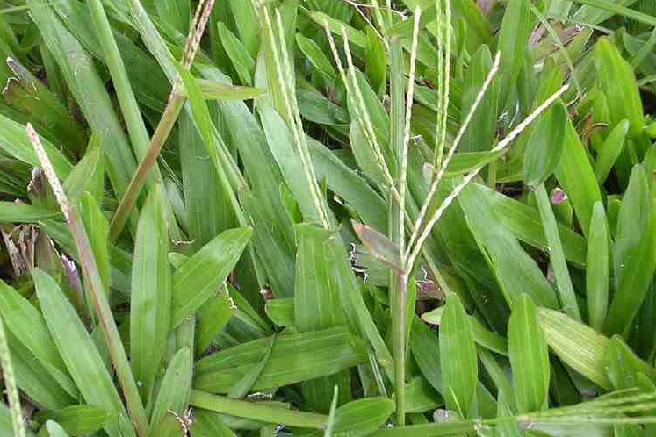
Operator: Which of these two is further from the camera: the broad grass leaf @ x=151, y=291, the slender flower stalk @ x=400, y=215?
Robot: broad grass leaf
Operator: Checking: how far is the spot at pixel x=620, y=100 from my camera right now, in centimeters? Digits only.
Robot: 37.2
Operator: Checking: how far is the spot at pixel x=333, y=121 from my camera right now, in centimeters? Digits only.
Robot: 38.9
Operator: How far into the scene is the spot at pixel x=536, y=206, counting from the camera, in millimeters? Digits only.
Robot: 362
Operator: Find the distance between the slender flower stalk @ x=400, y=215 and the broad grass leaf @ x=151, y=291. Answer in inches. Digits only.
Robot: 3.4
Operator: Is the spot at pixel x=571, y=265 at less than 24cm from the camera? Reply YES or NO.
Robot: NO
